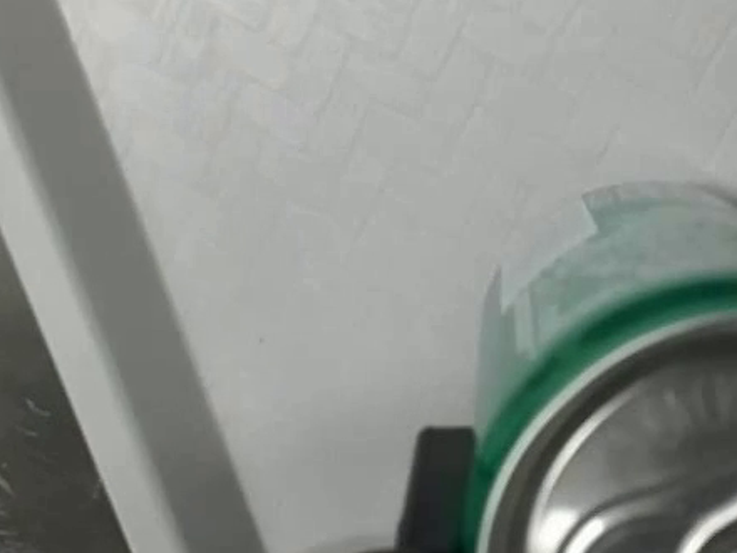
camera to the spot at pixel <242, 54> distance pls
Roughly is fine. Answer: Around 23cm.
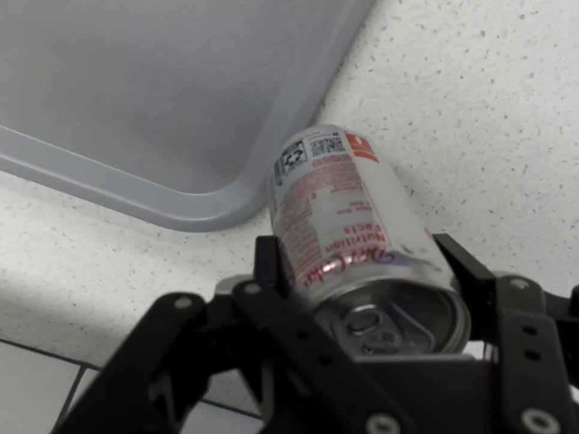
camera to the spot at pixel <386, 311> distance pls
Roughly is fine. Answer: Around 14cm.
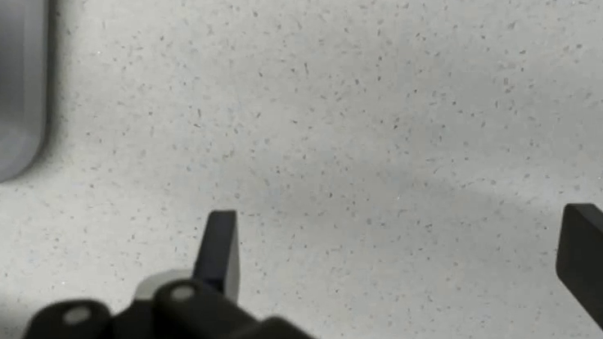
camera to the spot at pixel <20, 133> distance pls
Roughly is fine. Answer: Around 36cm.
